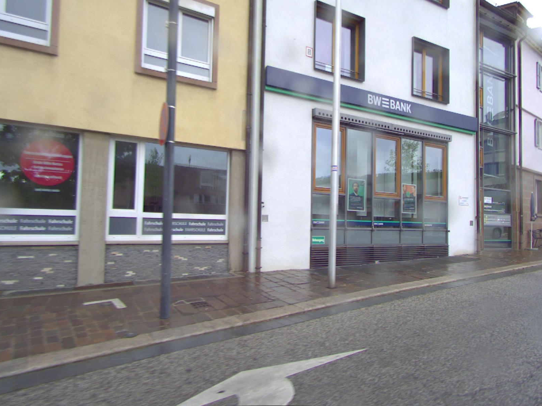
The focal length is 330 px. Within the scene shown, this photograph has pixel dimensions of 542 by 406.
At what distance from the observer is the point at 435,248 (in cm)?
1093

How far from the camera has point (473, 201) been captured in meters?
11.4

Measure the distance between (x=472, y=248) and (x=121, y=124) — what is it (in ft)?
37.3

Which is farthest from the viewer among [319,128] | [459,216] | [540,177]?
[540,177]

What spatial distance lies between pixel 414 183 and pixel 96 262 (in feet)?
30.0

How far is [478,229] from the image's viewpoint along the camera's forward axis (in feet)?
41.3

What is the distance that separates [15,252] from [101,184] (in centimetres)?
184

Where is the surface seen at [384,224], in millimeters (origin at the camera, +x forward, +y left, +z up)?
(11211, -3829, -699)

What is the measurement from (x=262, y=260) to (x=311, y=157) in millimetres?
2826

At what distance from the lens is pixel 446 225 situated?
1086 cm

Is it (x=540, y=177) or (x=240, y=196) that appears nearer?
(x=240, y=196)

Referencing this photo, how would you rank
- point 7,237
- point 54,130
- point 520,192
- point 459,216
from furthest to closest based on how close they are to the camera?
point 520,192, point 459,216, point 54,130, point 7,237

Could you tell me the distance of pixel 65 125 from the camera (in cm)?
641

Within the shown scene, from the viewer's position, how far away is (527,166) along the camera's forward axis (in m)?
14.7

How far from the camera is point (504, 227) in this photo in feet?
45.2

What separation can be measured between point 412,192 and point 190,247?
7.04 meters

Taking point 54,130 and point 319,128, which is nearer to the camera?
point 54,130

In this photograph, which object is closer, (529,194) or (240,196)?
(240,196)

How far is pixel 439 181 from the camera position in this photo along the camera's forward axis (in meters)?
10.9

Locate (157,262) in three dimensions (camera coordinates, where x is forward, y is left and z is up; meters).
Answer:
(7.19, 2.44, -1.22)

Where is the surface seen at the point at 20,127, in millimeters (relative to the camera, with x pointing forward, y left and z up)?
(7333, 5449, 1587)

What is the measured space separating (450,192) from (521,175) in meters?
5.73

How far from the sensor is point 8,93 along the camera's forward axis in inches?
236
